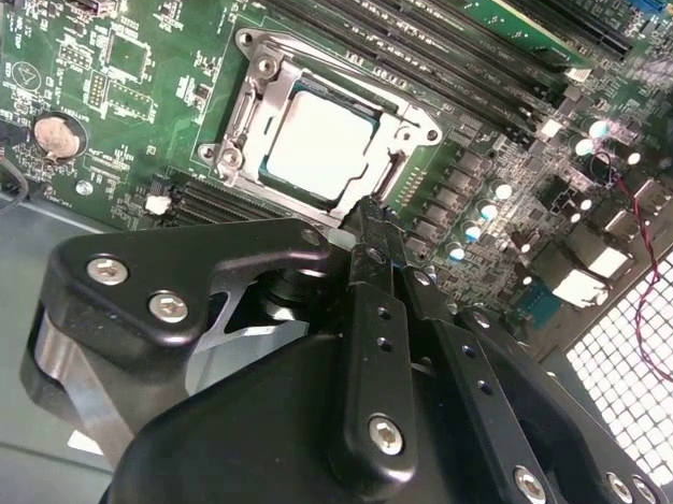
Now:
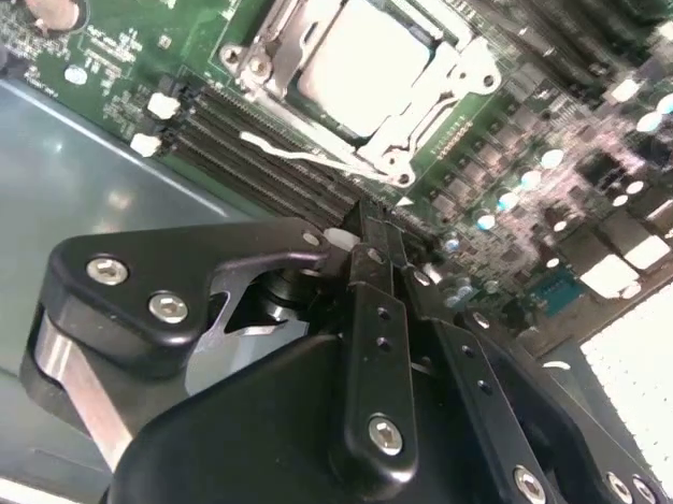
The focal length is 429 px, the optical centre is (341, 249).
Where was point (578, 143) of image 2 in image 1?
[527, 172]
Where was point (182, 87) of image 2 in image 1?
[170, 187]
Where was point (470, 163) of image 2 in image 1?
[431, 206]
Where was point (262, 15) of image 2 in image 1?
[227, 117]
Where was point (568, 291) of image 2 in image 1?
[549, 303]
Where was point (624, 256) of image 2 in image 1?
[588, 267]
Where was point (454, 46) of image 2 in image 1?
[395, 113]
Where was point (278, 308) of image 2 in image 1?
moved
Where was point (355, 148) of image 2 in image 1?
[327, 211]
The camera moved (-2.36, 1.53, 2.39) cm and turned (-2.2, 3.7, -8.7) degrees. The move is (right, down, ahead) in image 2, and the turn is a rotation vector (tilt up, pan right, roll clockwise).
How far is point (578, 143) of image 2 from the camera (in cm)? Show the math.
In image 1: (527, 172)
Lens distortion: small
Corrected for the turn = (527, 172) rotated by (2.2, -3.7, 8.7) degrees = (507, 184)
Shift in x = 507 − 578 = -71 px
Pixels from centre = 507 − 341 = 166 px
Depth = (focal length × move right − pixels from centre × move ahead) / shift = (429 × (-2.36) − 166 × 2.39) / (-71) = (-1012.44 − 396.74) / (-71) = -1409.18 / (-71) = 19.8 cm
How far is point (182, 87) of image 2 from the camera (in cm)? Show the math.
In image 1: (170, 187)
Lens distortion: small
Corrected for the turn = (170, 187) rotated by (2.2, -3.7, 8.7) degrees = (149, 140)
Shift in y = 140 − 87 = 53 px
Pixels from centre = 140 − 249 = -109 px
Depth = (focal length × move down − pixels from centre × move ahead) / shift = (429 × 1.53 − (-109) × 2.39) / 53 = (656.37 − (-260.51)) / 53 = 916.88 / 53 = 17.3 cm
